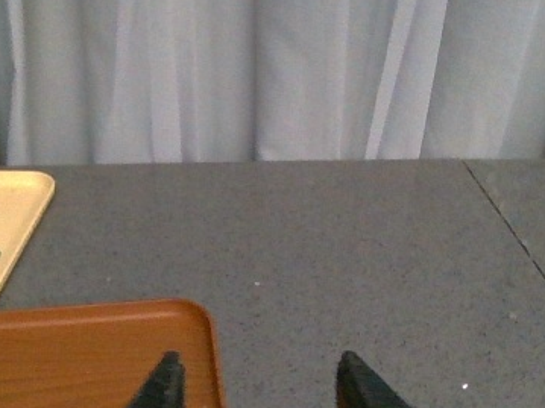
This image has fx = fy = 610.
Range to the point at (11, 398)?
Options: 7.2 centimeters | 38.4 centimeters | 21.9 centimeters | 12.6 centimeters
38.4 centimeters
Range to the point at (239, 214)?
Options: 103.6 centimeters | 60.0 centimeters
60.0 centimeters
Range to the point at (196, 11)?
Options: 9.1 centimeters | 32.3 centimeters | 17.2 centimeters | 60.9 centimeters
60.9 centimeters
Range to the point at (9, 270)?
Options: 32.5 centimeters | 49.7 centimeters
49.7 centimeters
Range to the point at (257, 285)?
Options: 21.2 centimeters | 50.4 centimeters | 32.7 centimeters
50.4 centimeters
Range to the point at (383, 272)?
Options: 32.9 centimeters | 52.8 centimeters
52.8 centimeters
What is the depth value of the point at (345, 123)?
Options: 135.8 centimeters | 67.1 centimeters | 275.1 centimeters | 33.1 centimeters
67.1 centimeters
